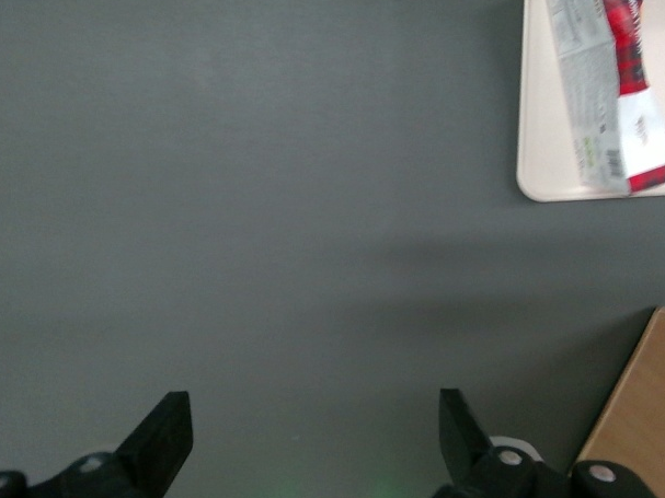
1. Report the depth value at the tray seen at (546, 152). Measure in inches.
The depth is 18.8 inches.
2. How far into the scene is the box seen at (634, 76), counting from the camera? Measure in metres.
It's about 0.362 metres away.
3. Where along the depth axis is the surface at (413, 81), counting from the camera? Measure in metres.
Estimated at 0.468 metres.
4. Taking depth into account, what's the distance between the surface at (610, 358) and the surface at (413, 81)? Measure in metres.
Best guess: 0.435 metres.
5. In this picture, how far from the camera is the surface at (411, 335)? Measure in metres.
Estimated at 0.544 metres.
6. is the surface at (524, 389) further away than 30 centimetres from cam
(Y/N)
Y
